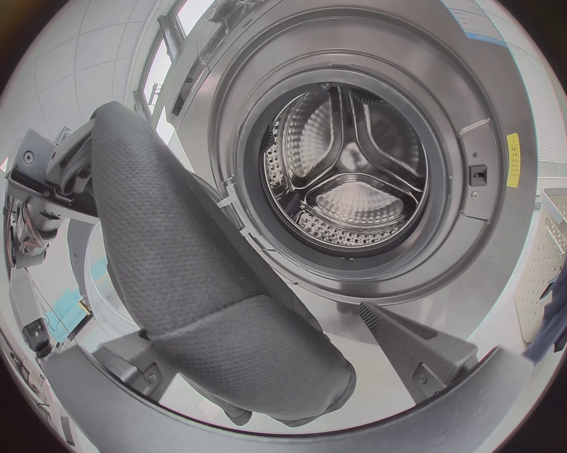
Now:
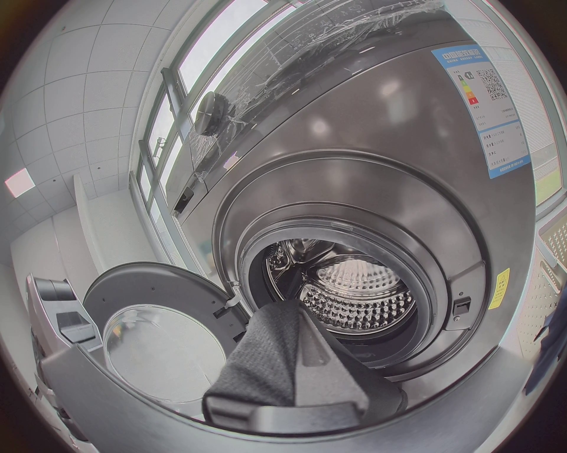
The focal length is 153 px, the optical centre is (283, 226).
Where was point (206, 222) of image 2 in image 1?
[203, 109]
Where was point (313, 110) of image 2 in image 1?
out of view
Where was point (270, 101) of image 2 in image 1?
out of view
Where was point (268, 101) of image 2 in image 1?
out of view
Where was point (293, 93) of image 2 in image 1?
out of view
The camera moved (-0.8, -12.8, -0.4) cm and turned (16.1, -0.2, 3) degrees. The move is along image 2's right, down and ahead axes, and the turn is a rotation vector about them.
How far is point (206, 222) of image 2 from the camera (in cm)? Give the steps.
Same point in image 1: (203, 109)
Lens distortion: too large to triangulate
Depth ≈ 26.9 cm
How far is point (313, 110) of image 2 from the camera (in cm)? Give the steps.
Same point in image 1: out of view, so can't triangulate
Depth ≈ 11.2 cm
